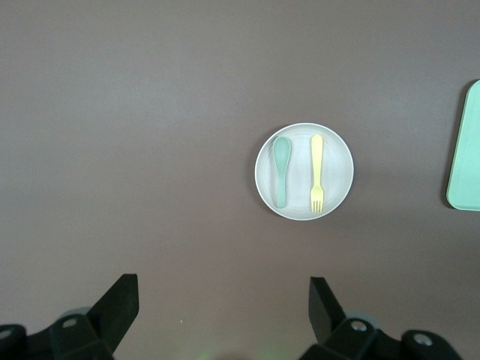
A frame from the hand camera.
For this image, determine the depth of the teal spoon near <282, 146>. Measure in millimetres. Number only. 591
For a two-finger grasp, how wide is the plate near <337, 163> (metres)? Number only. 0.200
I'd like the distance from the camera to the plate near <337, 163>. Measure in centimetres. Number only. 60.1
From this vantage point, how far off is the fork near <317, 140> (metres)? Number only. 0.591
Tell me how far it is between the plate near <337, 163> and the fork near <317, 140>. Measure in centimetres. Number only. 6.4
